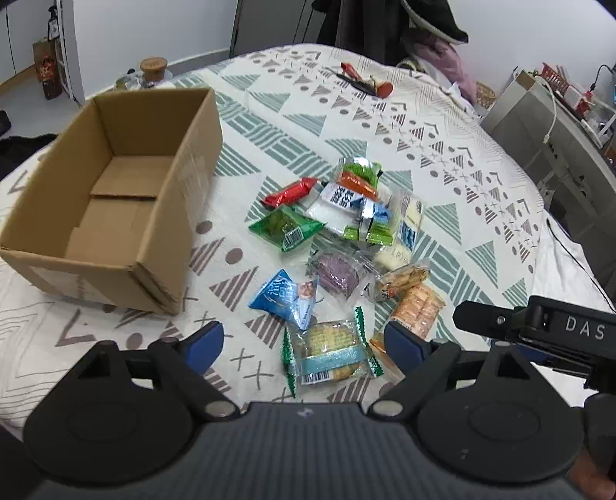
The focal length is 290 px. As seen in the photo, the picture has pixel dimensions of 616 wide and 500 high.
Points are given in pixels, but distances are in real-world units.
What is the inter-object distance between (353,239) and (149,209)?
0.669 ft

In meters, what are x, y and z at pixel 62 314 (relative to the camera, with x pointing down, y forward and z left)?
(0.053, 0.189, 0.222)

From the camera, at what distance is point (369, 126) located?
1.399ft

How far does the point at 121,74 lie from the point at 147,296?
1369 mm

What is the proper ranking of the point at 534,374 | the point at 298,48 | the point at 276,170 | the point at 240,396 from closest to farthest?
the point at 534,374
the point at 240,396
the point at 276,170
the point at 298,48

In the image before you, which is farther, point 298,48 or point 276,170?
point 298,48

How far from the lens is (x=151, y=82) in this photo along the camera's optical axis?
3.175ft

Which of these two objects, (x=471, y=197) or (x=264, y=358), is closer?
(x=264, y=358)

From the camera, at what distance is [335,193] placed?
0.966ft

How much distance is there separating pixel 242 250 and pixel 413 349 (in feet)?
0.622

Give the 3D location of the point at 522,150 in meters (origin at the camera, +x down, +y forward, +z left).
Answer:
(-0.384, 0.763, -0.791)

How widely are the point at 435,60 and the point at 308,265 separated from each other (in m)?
0.759

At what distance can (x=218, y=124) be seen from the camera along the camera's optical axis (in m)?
0.256

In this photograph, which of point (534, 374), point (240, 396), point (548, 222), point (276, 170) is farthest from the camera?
point (548, 222)

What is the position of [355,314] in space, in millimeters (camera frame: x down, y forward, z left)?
(49, 236, -43)

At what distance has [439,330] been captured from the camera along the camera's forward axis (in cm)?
25.9

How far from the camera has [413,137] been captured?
1.457ft

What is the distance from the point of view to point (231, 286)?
0.789 feet

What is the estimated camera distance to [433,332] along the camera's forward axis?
0.256 metres

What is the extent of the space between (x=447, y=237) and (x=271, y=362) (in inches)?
10.16

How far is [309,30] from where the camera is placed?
101.6 cm

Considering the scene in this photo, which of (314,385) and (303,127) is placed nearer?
(314,385)

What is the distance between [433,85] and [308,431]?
2.359 ft
